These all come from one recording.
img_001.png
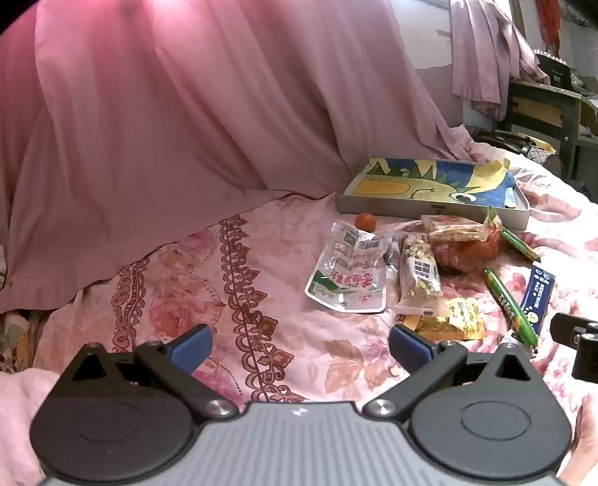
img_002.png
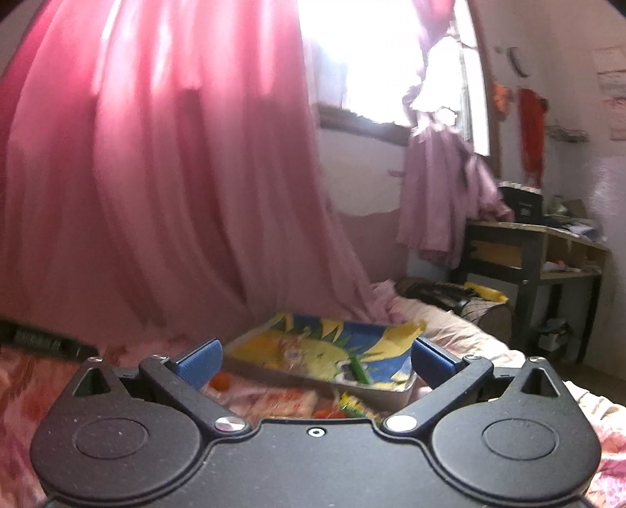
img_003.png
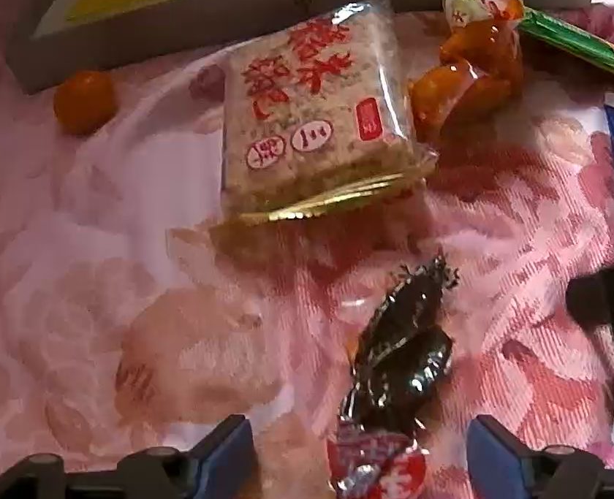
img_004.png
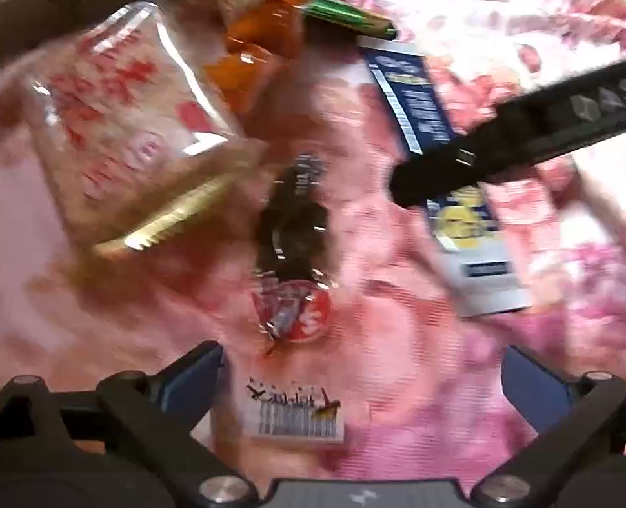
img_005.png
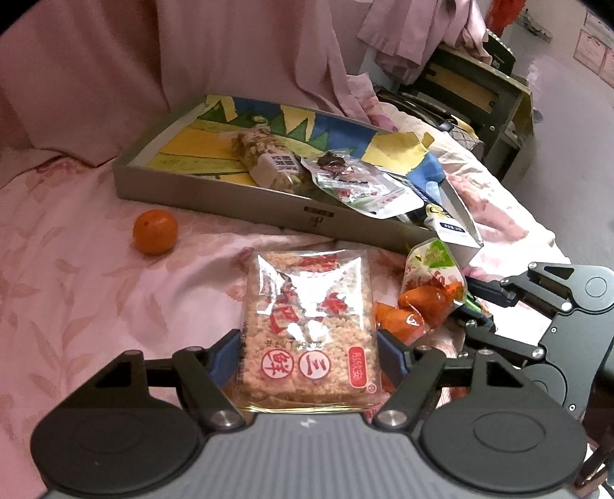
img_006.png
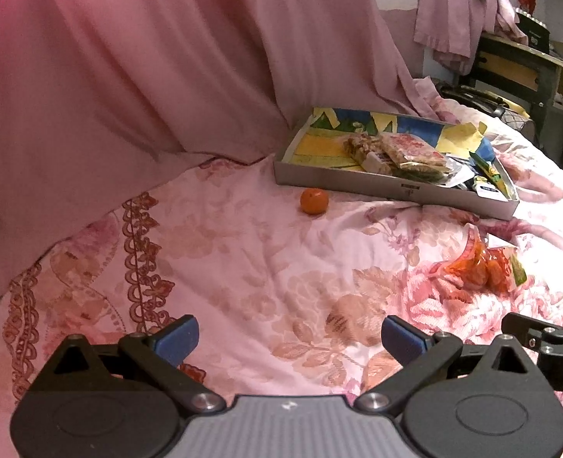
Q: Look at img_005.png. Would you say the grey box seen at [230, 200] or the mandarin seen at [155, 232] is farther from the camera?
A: The more distant is the grey box.
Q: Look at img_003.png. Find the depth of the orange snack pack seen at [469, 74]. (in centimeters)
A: Close to 19.6 cm.
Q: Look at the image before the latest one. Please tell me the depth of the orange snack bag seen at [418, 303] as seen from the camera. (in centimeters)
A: 17.3 cm.
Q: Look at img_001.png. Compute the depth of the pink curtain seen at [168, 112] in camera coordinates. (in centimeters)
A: 46.1 cm.
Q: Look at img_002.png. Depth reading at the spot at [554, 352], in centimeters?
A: Roughly 124.6 cm from the viewpoint.
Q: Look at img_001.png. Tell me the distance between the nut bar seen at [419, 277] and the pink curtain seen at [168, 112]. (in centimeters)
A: Close to 53.9 cm.
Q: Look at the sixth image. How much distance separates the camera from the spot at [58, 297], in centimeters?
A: 23.3 cm or so.
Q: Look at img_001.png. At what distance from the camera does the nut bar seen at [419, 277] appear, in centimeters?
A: About 27.4 cm.
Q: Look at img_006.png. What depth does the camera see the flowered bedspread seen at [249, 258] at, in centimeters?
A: Depth: 28.5 cm.
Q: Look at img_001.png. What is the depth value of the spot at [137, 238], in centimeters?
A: Its depth is about 44.5 cm.
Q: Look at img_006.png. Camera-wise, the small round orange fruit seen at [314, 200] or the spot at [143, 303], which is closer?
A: The spot at [143, 303], I think.
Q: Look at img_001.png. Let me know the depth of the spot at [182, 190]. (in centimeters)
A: Somewhere near 52.7 cm.
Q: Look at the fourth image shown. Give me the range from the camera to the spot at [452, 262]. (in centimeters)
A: The camera is 20.7 cm from the spot at [452, 262].
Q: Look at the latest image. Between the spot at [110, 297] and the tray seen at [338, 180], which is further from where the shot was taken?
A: Looks like the tray seen at [338, 180].
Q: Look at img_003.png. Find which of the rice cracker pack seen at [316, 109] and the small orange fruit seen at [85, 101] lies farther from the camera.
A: The small orange fruit is further away.
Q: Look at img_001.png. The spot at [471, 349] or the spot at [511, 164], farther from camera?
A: The spot at [511, 164] is the more distant one.
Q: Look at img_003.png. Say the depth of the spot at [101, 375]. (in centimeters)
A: Approximately 17.5 cm.
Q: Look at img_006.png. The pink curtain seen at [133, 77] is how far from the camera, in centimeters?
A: Looks like 34.1 cm.
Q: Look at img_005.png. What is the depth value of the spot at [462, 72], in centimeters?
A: Maybe 58.8 cm.
